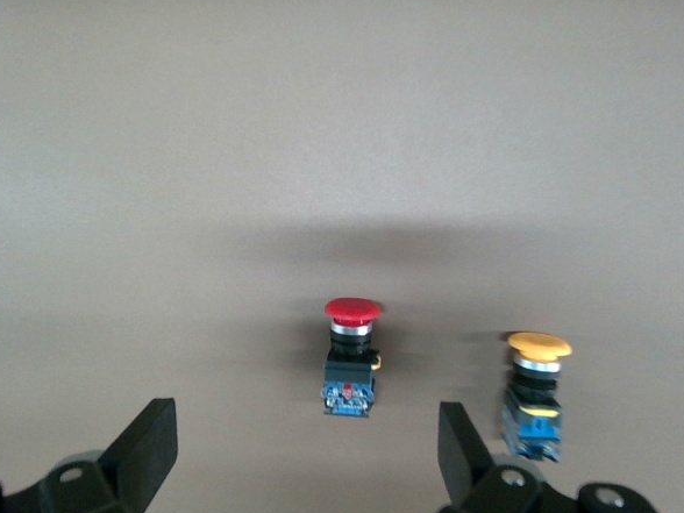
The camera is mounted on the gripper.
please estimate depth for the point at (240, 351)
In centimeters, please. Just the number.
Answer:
34.9
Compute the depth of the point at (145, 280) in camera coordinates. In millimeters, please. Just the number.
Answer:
350
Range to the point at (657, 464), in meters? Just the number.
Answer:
0.326
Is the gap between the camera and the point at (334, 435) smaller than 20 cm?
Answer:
No
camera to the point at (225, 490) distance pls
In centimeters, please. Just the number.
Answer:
36.2
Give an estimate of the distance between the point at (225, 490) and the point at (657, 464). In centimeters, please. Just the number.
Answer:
32.7
